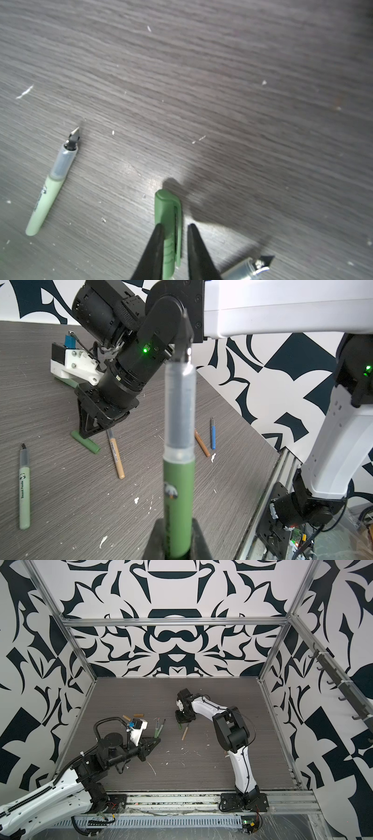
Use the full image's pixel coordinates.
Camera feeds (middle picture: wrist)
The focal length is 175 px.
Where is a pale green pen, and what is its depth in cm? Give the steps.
Position in the image: (24, 494)
Opposite edges: (24, 444), (24, 529)
Apparent span = 529 - 444 = 85 px
True span ≈ 12.0 cm
Depth = focal length · true span / apparent span = 175 · 12.0 / 85 = 24.7 cm
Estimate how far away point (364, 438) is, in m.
0.254
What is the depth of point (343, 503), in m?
0.338
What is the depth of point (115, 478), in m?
0.321
